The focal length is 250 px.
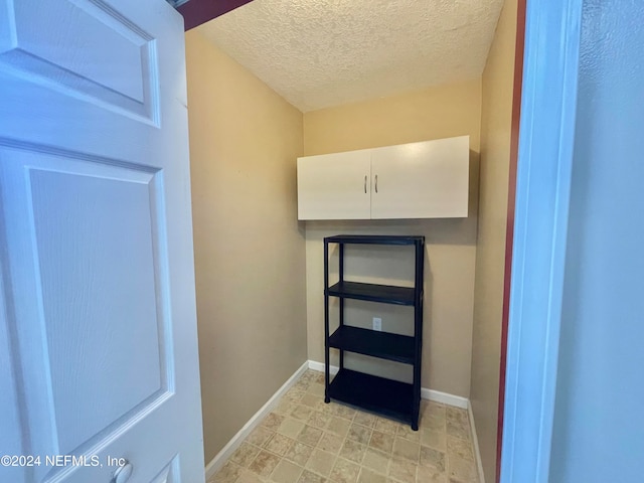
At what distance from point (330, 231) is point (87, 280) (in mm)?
1821

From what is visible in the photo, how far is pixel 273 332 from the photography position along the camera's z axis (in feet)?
6.39

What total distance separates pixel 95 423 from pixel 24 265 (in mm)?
357

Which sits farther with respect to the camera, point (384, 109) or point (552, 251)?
point (384, 109)

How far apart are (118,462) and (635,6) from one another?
4.31ft

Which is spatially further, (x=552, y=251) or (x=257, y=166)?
(x=257, y=166)

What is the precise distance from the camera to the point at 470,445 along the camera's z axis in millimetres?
1602

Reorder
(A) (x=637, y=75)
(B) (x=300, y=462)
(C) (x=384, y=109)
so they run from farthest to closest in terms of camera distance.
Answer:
(C) (x=384, y=109) → (B) (x=300, y=462) → (A) (x=637, y=75)

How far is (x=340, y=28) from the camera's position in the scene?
4.15 ft

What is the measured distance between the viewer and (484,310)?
4.60 feet

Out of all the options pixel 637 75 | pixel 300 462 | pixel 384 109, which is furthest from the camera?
pixel 384 109

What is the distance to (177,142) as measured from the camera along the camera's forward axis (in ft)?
2.38

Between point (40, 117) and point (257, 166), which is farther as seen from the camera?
point (257, 166)

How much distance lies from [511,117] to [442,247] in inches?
43.2

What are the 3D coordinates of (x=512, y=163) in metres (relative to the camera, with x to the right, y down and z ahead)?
(0.68, -0.28, 0.89)

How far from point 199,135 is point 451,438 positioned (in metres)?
2.41

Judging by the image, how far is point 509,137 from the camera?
99 cm

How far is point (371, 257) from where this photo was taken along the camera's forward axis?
210 centimetres

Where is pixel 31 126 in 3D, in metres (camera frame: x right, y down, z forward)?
(-0.48, -0.19, 0.42)

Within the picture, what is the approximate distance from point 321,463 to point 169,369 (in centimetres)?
131

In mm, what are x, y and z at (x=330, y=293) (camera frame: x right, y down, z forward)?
(66, 397, 1918)

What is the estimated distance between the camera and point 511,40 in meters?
1.01

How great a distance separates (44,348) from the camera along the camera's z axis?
0.45 m
